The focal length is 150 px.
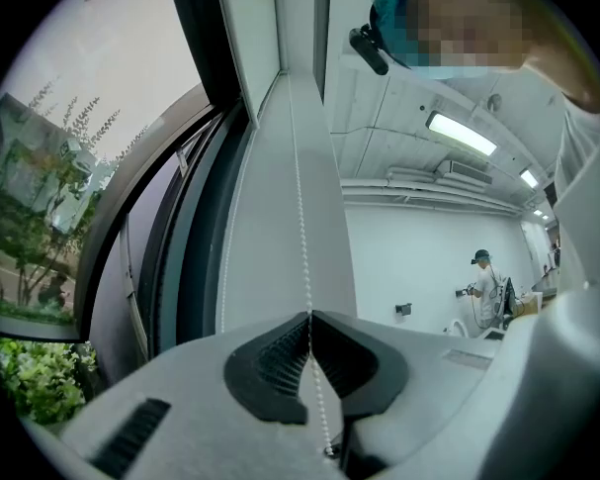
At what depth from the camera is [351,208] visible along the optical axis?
1.99m

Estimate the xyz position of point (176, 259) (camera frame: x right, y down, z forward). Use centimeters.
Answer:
(-17.9, 2.8, 18.0)

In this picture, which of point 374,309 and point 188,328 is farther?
point 374,309

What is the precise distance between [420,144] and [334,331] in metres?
2.25

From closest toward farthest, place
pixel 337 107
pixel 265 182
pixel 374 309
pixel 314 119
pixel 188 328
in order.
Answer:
pixel 188 328 < pixel 265 182 < pixel 314 119 < pixel 337 107 < pixel 374 309

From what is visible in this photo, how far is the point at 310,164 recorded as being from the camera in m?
0.32

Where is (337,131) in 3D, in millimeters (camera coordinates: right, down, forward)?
(389, -1146, 1342)

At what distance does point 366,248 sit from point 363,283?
437 mm

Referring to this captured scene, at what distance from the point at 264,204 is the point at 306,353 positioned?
0.25 meters

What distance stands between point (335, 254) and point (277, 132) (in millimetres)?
377

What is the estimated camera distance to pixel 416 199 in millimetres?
1947

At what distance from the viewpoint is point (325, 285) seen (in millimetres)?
224

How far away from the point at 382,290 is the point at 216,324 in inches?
72.42

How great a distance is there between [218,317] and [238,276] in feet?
0.25

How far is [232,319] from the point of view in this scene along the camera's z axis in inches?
8.31

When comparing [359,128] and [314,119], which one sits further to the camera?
[359,128]

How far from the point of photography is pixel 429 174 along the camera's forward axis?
164.5 cm

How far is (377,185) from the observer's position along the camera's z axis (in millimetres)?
1615

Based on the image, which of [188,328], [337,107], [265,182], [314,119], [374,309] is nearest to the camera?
[188,328]

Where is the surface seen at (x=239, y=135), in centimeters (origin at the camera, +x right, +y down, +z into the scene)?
(-15.2, -26.4, 31.8)

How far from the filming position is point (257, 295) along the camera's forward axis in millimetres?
224

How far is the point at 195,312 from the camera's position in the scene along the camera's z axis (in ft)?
0.59

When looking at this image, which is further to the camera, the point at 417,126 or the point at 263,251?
the point at 417,126
